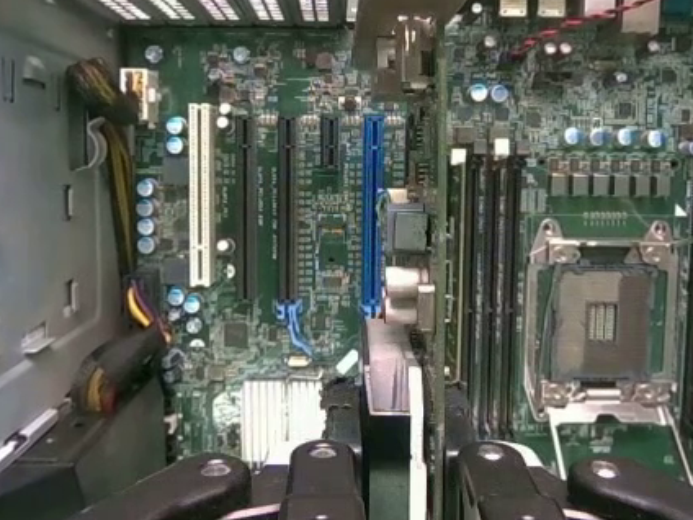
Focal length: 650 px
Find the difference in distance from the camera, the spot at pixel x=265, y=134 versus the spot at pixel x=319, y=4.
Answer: approx. 4.8 centimeters
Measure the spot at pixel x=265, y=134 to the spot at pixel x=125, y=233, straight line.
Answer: approx. 8.2 centimeters
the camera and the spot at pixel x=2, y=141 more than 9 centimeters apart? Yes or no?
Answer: yes
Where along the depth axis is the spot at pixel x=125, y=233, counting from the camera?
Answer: approx. 30.9 centimeters
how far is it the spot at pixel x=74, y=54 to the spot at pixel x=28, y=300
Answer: approx. 10.1 centimeters
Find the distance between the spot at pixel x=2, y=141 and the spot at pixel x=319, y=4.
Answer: approx. 13.4 centimeters
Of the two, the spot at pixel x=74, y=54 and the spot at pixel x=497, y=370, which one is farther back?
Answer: the spot at pixel x=497, y=370
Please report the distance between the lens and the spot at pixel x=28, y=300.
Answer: approx. 22.7 centimeters
